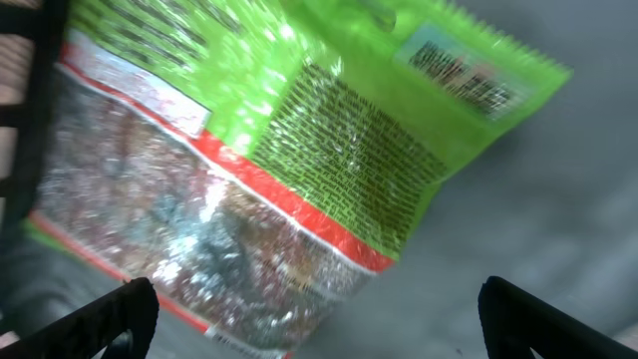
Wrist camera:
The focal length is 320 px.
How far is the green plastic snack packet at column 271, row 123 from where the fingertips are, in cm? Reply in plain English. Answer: From the end effector fingertips to the green plastic snack packet at column 271, row 123 it is 5.5 centimetres.
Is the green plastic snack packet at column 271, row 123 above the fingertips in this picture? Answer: Yes.
